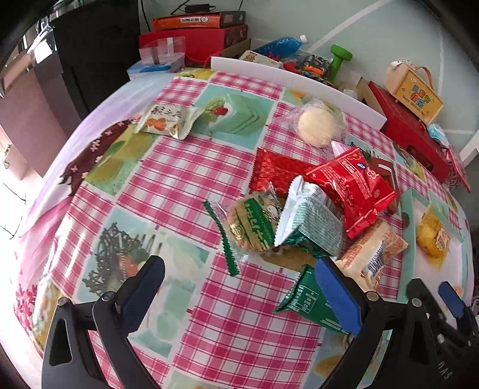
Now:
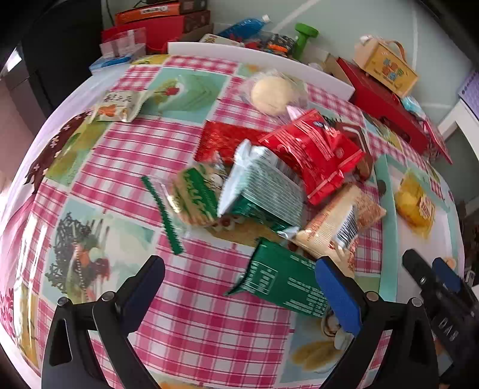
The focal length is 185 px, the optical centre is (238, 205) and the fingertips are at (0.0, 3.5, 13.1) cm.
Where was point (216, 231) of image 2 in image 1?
[267, 256]
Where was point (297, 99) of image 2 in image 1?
[340, 133]
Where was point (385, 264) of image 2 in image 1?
[401, 290]
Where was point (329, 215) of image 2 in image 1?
[362, 248]
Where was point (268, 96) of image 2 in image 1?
[314, 128]
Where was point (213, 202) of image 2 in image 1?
[269, 232]
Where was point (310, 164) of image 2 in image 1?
[351, 201]
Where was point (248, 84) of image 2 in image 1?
[295, 113]
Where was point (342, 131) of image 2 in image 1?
[378, 170]
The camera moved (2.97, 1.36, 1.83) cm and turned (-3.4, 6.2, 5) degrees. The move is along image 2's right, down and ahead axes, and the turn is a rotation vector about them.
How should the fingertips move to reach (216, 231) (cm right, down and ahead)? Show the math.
In image 1: (267, 256)
Lens distortion: small
Corrected for the turn = (267, 256) rotated by (3.4, -6.2, -5) degrees = (250, 242)
Disparity in x = 250 - 216 = 34 px
Pixels from centre = 250 - 238 = 12 px
Depth = (focal length * move right - pixels from centre * move ahead) / disparity = (185 * 2.97 - 12 * 1.83) / 34 = (549.45 - 21.96) / 34 = 527.49 / 34 = 15.5 cm
Right of the camera = (x - centre x) * depth / focal length = (216 - 238) * 15.5 / 185 = -1.8 cm
Down from the camera = (y - centre y) * depth / focal length = (231 - 205) * 15.5 / 185 = 2.2 cm
Offset = (right, down, depth) - fingertips = (-1.8, 2.2, 15.5) - (0.0, 3.5, 13.1) = (-1.8, -1.3, 2.4) cm
Between the fingers? no
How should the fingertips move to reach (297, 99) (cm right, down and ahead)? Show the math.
In image 1: (340, 133)
Lens distortion: too large to triangulate
Depth ≈ 19.4 cm
Right of the camera ≈ 7.4 cm
Down from the camera ≈ -13.3 cm
Offset = (right, down, depth) - fingertips = (7.4, -13.3, 19.4) - (0.0, 3.5, 13.1) = (7.4, -16.8, 6.3) cm
Between the fingers? no
